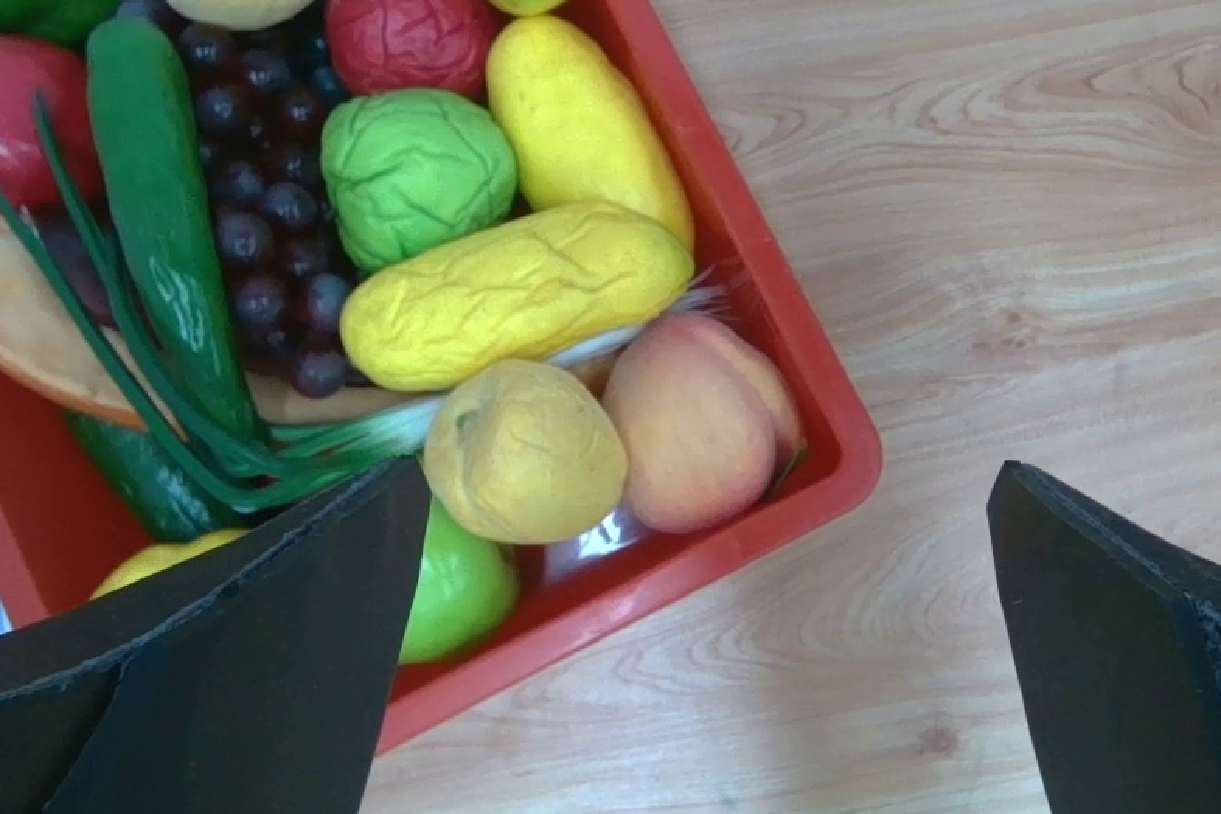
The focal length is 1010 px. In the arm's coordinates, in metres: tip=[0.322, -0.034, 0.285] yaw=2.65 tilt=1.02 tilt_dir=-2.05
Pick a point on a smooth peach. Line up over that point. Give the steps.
Smooth peach: at (698, 418)
Going straight down, the gripper lands at: (722, 498)
Offset right in the picture ≈ -0.009 m
Offset up in the picture ≈ 0.027 m
Picture right, in the arm's axes = (cos(yaw), sin(yaw)) = (cos(2.65), sin(2.65)) = (-0.882, 0.472)
Picture up, in the arm's axes = (-sin(yaw), cos(yaw)) = (-0.472, -0.882)
Move = offset right × picture right + offset up × picture up = -0.009 × (-0.882, 0.472) + 0.027 × (-0.472, -0.882) = (-0.005, -0.028) m
New position = tip + move = (0.322, -0.034) + (-0.005, -0.028) = (0.317, -0.062) m
Length of the move = √((-0.005)² + (-0.028)²) = 0.028 m
Lined up to begin with (within 0.02 m)? 0.028 ≥ 0.02, so no
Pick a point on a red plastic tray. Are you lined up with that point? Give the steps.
Red plastic tray: at (822, 488)
Going straight down, the gripper lands at: (722, 498)
Offset right in the picture ≈ 0.033 m
Offset up in the picture ≈ 0.003 m
Picture right, in the arm's axes = (cos(yaw), sin(yaw)) = (cos(2.65), sin(2.65)) = (-0.882, 0.472)
Picture up, in the arm's axes = (-sin(yaw), cos(yaw)) = (-0.472, -0.882)
Move = offset right × picture right + offset up × picture up = 0.033 × (-0.882, 0.472) + 0.003 × (-0.472, -0.882) = (-0.031, 0.013) m
New position = tip + move = (0.322, -0.034) + (-0.031, 0.013) = (0.291, -0.021) m
Length of the move = √((-0.031)² + 0.013²) = 0.034 m
Lined up (within 0.02 m)? 0.034 ≥ 0.02, so no
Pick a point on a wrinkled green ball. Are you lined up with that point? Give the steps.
Wrinkled green ball: at (418, 174)
Going straight down, the gripper lands at: (722, 498)
Offset right in the picture ≈ -0.105 m
Offset up in the picture ≈ 0.108 m
Picture right, in the arm's axes = (cos(yaw), sin(yaw)) = (cos(2.65), sin(2.65)) = (-0.882, 0.472)
Picture up, in the arm's axes = (-sin(yaw), cos(yaw)) = (-0.472, -0.882)
Move = offset right × picture right + offset up × picture up = -0.105 × (-0.882, 0.472) + 0.108 × (-0.472, -0.882) = (0.042, -0.145) m
New position = tip + move = (0.322, -0.034) + (0.042, -0.145) = (0.364, -0.179) m
Length of the move = √(0.042² + (-0.145)²) = 0.151 m
Lined up (within 0.02 m)? 0.151 ≥ 0.02, so no
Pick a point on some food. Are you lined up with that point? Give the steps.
Food: at (510, 291)
Going straight down, the gripper lands at: (722, 498)
Offset right in the picture ≈ -0.070 m
Offset up in the picture ≈ 0.068 m
Picture right, in the arm's axes = (cos(yaw), sin(yaw)) = (cos(2.65), sin(2.65)) = (-0.882, 0.472)
Picture up, in the arm's axes = (-sin(yaw), cos(yaw)) = (-0.472, -0.882)
Move = offset right × picture right + offset up × picture up = -0.070 × (-0.882, 0.472) + 0.068 × (-0.472, -0.882) = (0.030, -0.093) m
New position = tip + move = (0.322, -0.034) + (0.030, -0.093) = (0.352, -0.127) m
Length of the move = √(0.030² + (-0.093)²) = 0.098 m
Lined up (within 0.02 m)? 0.098 ≥ 0.02, so no
